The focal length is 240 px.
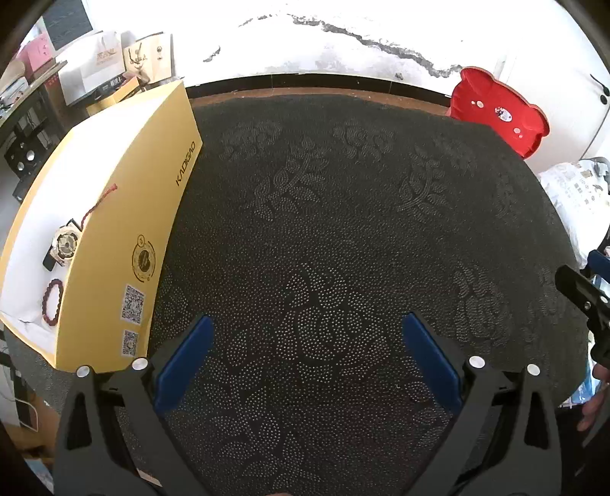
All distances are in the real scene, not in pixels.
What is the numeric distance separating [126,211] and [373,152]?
289 millimetres

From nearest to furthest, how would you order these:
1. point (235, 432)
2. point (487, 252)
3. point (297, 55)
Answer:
point (235, 432) < point (487, 252) < point (297, 55)

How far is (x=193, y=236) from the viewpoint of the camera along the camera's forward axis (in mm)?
221

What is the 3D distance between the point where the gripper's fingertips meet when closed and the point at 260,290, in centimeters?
7.6

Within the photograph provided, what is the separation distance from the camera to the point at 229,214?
9.21 inches

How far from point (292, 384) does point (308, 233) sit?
0.448 ft

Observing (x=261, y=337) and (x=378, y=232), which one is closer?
(x=261, y=337)

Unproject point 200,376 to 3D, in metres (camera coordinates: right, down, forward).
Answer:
(-0.087, 0.107, 0.158)

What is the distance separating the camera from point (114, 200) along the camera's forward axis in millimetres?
127

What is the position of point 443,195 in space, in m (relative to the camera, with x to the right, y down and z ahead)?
(0.173, -0.065, 0.254)

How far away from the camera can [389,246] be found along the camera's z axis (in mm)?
219

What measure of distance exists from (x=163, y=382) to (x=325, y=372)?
0.13 m

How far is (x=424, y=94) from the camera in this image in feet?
4.06

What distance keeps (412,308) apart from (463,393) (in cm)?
14.2

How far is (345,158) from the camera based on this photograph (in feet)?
0.91

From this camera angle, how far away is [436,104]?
129.5 cm

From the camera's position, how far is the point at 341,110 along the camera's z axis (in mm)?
339

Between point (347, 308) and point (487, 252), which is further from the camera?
point (487, 252)

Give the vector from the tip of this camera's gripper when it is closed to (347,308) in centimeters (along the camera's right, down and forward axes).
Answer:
(3.5, 1.7, 5.9)

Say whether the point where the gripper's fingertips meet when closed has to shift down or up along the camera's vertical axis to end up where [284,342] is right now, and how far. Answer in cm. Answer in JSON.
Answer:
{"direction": "down", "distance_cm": 4.1}

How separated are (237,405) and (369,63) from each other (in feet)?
5.51

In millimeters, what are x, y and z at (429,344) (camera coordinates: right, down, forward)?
(51, 40, 80)

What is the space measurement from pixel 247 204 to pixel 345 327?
15.7 cm

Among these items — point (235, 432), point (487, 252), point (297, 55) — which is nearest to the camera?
point (235, 432)

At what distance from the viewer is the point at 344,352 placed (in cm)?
17.2

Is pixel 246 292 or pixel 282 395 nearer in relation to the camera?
pixel 282 395

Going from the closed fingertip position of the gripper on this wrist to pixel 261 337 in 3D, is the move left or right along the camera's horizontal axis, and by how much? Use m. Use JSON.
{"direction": "left", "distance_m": 0.036}
